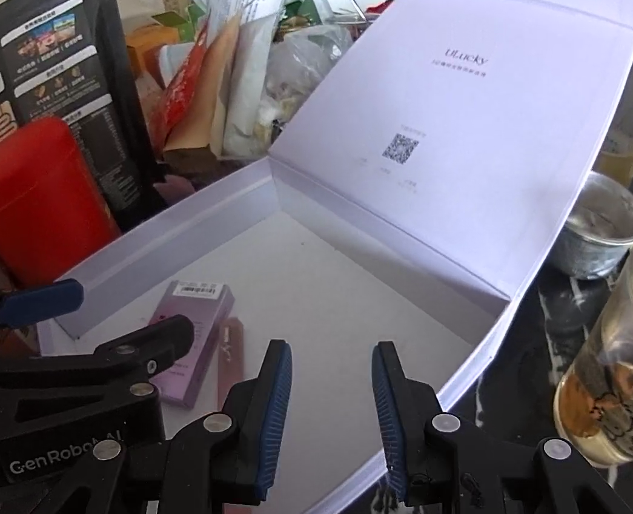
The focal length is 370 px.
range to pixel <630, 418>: 0.101 m
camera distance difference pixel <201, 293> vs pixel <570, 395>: 0.101 m
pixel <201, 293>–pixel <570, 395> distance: 0.239 m
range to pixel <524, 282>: 0.165 m
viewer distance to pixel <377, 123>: 0.246 m
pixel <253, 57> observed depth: 0.311 m
